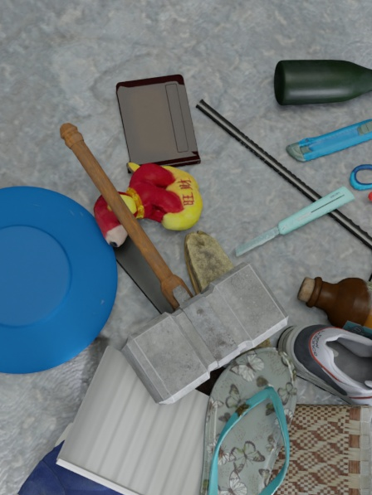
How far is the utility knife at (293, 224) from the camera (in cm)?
94.2
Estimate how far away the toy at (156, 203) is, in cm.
90.9
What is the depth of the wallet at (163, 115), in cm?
95.1
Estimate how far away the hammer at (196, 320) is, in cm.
83.2
